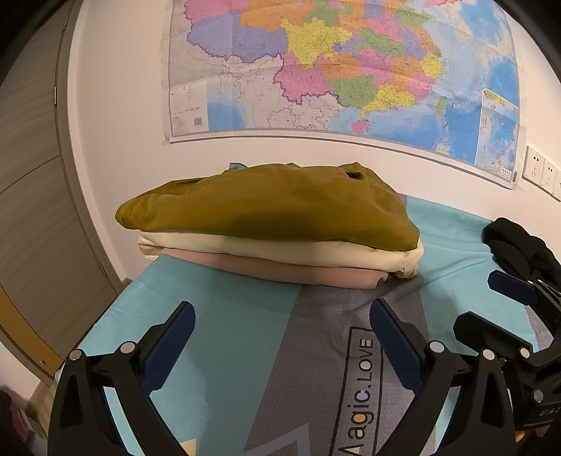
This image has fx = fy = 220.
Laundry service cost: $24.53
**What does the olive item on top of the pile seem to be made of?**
Soft fabric

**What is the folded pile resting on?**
It rests on a flat surface covered with a teal and grey sheet, like a bed.

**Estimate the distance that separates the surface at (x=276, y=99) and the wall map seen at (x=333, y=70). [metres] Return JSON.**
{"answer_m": 0.140}

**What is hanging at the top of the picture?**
It is a colourful map on the wall.

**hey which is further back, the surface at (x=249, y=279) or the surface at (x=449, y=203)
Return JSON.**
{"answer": "surface at (x=449, y=203)"}

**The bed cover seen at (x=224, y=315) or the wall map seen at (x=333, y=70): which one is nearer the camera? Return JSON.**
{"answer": "bed cover"}

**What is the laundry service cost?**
$24.53

